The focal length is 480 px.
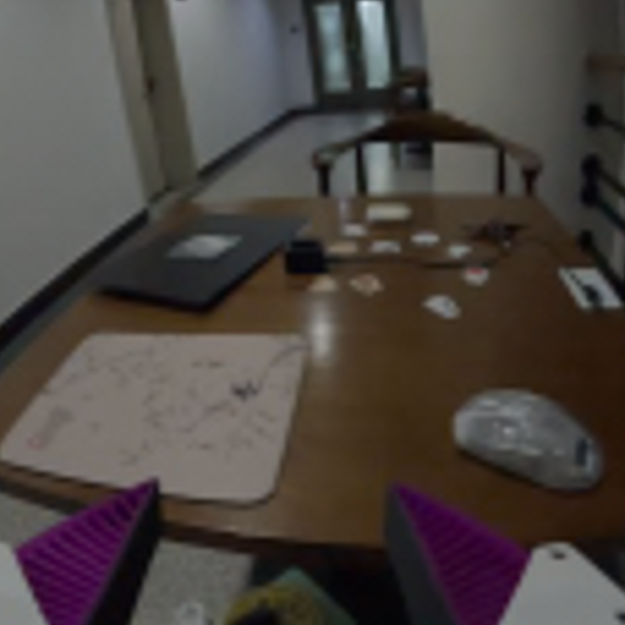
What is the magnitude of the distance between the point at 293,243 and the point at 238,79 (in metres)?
4.899

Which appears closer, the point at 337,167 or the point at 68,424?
the point at 68,424

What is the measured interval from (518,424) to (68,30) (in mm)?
2826

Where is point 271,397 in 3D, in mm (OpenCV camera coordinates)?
(-35, 74, 414)

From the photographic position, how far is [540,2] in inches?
47.52

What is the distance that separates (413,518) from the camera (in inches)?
4.99

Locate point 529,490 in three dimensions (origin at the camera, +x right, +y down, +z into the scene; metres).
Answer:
(0.157, 0.125, 0.300)

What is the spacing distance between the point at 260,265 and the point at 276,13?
685.0cm

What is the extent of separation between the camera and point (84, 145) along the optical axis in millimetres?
2463

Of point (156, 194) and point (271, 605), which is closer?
point (271, 605)

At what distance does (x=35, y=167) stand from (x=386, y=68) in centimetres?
564.9

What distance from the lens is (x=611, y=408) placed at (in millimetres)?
355

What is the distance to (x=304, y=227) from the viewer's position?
77.0 cm

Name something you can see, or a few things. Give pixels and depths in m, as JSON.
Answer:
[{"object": "green-lit double door", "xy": [359, 41], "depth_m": 6.126}, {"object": "pale printed sheet", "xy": [161, 408], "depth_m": 0.410}, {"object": "mouse", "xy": [523, 430], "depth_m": 0.315}, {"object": "dark flat laptop", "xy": [189, 265], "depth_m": 0.651}, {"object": "long brown tabletop", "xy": [342, 353], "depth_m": 0.467}]

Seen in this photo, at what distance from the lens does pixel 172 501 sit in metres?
0.322

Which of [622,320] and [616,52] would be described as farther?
[616,52]

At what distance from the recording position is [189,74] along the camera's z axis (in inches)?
144.11

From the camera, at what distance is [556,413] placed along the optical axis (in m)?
0.324
